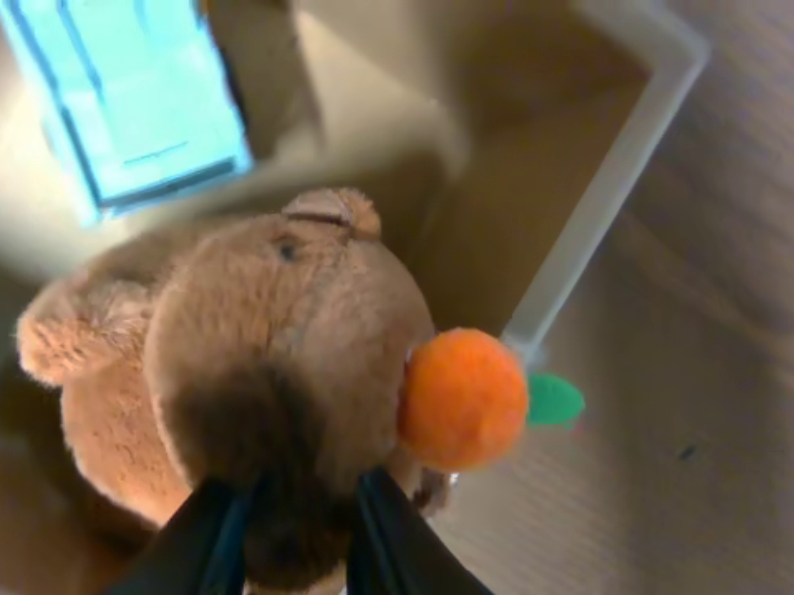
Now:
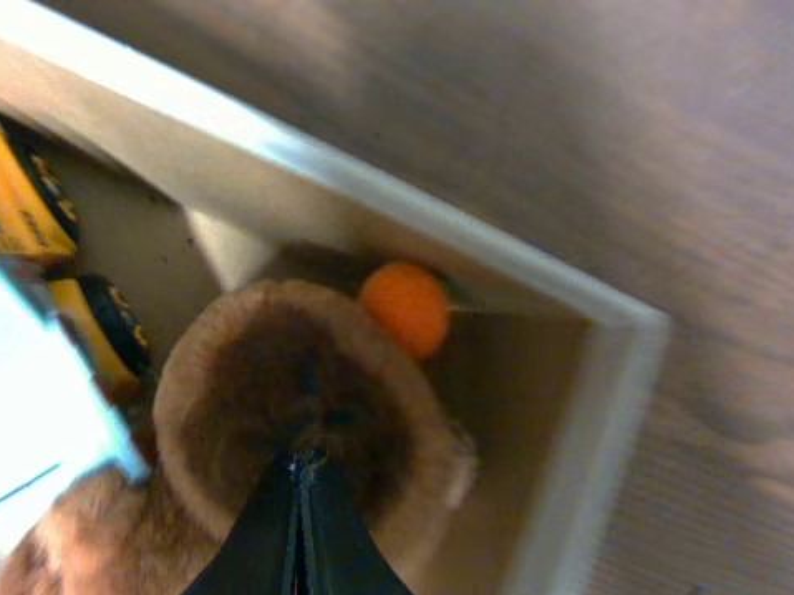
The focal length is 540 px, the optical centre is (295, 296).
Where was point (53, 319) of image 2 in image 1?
[203, 20]
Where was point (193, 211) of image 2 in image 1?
[301, 11]
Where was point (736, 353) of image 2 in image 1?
[778, 245]
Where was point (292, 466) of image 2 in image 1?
on the gripper
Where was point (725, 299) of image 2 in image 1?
[778, 191]
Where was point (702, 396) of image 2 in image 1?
[735, 278]
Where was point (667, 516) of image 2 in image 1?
[679, 379]
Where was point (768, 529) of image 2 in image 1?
[772, 413]
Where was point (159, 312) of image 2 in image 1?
[260, 100]
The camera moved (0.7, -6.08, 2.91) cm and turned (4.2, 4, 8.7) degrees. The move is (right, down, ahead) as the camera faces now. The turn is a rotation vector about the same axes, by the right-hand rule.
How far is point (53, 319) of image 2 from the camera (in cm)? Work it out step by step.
Match in image 1: (203, 20)
Lens distortion: small
Corrected for the turn = (203, 20) rotated by (-4.2, -4, -8.7) degrees = (130, 83)
Disparity in y = 83 − 319 = -236 px
Pixels from centre = 83 − 296 = -213 px
Depth = (focal length × move down − pixels from centre × move ahead) / disparity = (540 × (-6.08) − (-213) × 2.91) / (-236) = (-3283.2 − (-619.83)) / (-236) = -2663.37 / (-236) = 11.3 cm
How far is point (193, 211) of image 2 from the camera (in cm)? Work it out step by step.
Match in image 1: (301, 11)
Lens distortion: small
Corrected for the turn = (301, 11) rotated by (-4.2, -4, -8.7) degrees = (225, 64)
Disparity in y = 64 − 211 = -147 px
Pixels from centre = 64 − 296 = -232 px
Depth = (focal length × move down − pixels from centre × move ahead) / disparity = (540 × (-6.08) − (-232) × 2.91) / (-147) = (-3283.2 − (-675.12)) / (-147) = -2608.08 / (-147) = 17.7 cm
